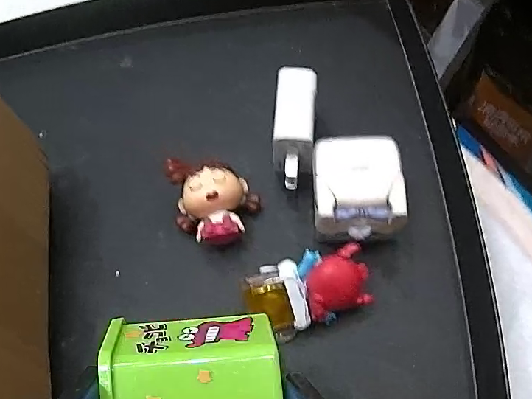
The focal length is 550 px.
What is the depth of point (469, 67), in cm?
59.1
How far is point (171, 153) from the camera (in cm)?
31.0
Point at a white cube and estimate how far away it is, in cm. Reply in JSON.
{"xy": [360, 188], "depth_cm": 23.4}
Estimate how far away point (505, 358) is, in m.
0.203
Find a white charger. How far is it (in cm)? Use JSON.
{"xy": [294, 118], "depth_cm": 26.5}
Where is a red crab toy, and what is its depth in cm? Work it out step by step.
Pixel: (316, 291)
Edges: (325, 255), (347, 311)
Size in the image = √((347 - 325)² + (311 - 255)²) = 60 px
Actual size ≈ 2.8 cm
Distance = focal length · actual size / size in the image = 550 · 2.8 / 60 = 25.7 cm
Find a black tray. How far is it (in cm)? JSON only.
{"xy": [106, 74], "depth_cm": 34.7}
